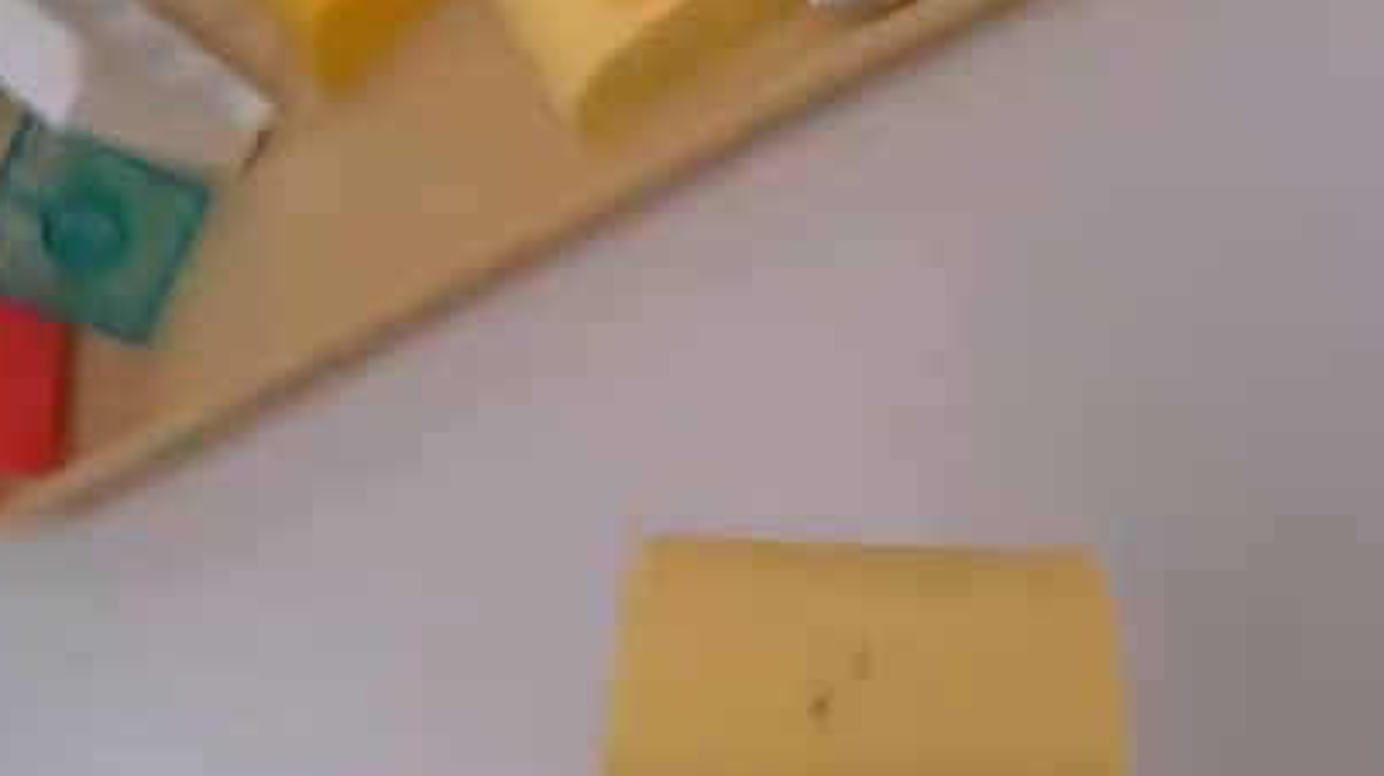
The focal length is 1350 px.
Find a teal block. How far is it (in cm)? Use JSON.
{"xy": [87, 228], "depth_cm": 24.0}
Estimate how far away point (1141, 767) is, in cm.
19.4
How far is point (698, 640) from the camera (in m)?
0.089
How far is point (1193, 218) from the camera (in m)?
0.199
